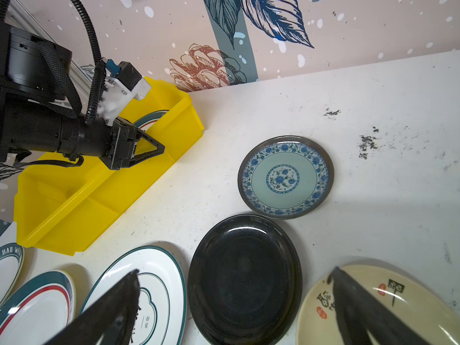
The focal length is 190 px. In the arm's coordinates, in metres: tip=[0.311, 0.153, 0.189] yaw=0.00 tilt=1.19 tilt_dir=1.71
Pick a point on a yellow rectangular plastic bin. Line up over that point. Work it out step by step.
Yellow rectangular plastic bin: at (70, 201)
Spot straight below the gripper: (284, 316)
Gap right in the picture ~ -0.313 m
Gap up in the picture ~ 0.142 m
Picture right, in the arm's axes = (cos(yaw), sin(yaw)) = (cos(0.00), sin(0.00)) = (1.000, 0.000)
Picture up, in the arm's axes = (-sin(yaw), cos(yaw)) = (0.000, 1.000)
Move = gap right * picture right + gap up * picture up = -0.313 * (1.000, 0.000) + 0.142 * (0.000, 1.000) = (-0.313, 0.142) m
Target = tip + move = (0.311, 0.153) + (-0.313, 0.142) = (-0.002, 0.295) m
Distance to move = sqrt((-0.313)**2 + 0.142**2) = 0.344 m
Lined up before moving (within 0.02 m)? 0.344 >= 0.02, so no
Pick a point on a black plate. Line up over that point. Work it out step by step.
Black plate: at (244, 276)
Spot straight below the gripper: (284, 316)
Gap right in the picture ~ -0.048 m
Gap up in the picture ~ 0.044 m
Picture right, in the arm's axes = (cos(yaw), sin(yaw)) = (cos(0.00), sin(0.00)) = (1.000, 0.000)
Picture up, in the arm's axes = (-sin(yaw), cos(yaw)) = (0.000, 1.000)
Move = gap right * picture right + gap up * picture up = -0.048 * (1.000, 0.000) + 0.044 * (0.000, 1.000) = (-0.048, 0.044) m
Target = tip + move = (0.311, 0.153) + (-0.048, 0.044) = (0.263, 0.197) m
Distance to move = sqrt((-0.048)**2 + 0.044**2) = 0.065 m
Lined up before moving (within 0.02 m)? 0.065 >= 0.02, so no
